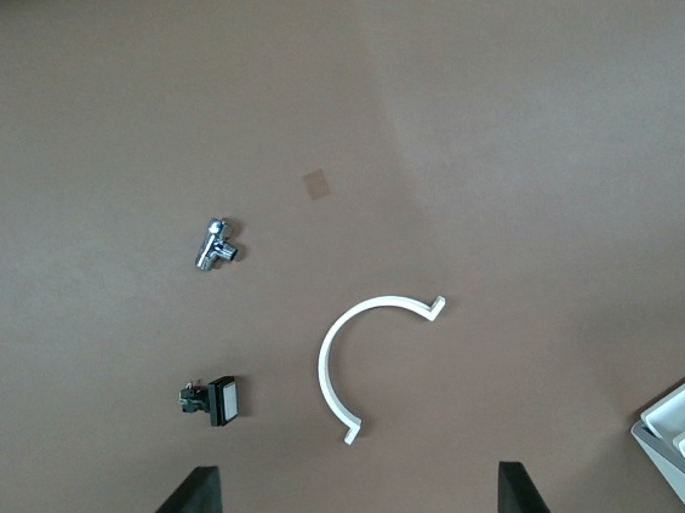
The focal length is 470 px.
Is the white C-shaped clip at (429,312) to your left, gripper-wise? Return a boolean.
False
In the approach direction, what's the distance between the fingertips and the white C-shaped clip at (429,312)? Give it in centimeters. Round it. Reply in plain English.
Depth-wise, along the approach, the white C-shaped clip at (429,312) lies in front of the fingers by 36 cm.
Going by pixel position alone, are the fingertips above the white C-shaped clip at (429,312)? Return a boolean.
False.
